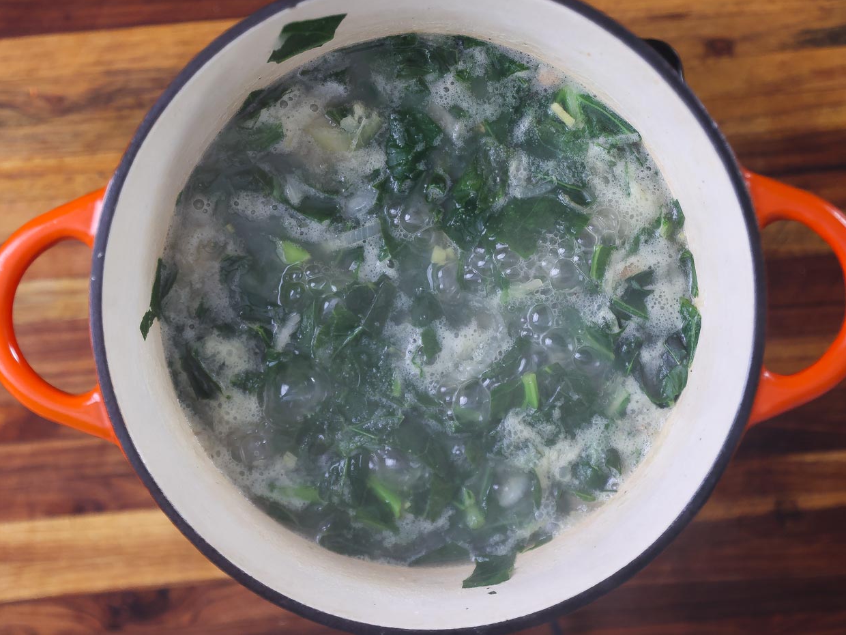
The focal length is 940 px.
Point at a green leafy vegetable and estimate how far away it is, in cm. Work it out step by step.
Pixel: (534, 222)
Opposite edges: (488, 229), (587, 215)
Span in the image = √((587 − 488)² + (229 − 215)²) = 100 px
Real span ≈ 4.4 cm
Depth = focal length × real span / span in the image = 940 × 4.4 / 100 = 41.4 cm
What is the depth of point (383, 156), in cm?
40.6
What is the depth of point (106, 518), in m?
0.42
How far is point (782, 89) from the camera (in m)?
0.41
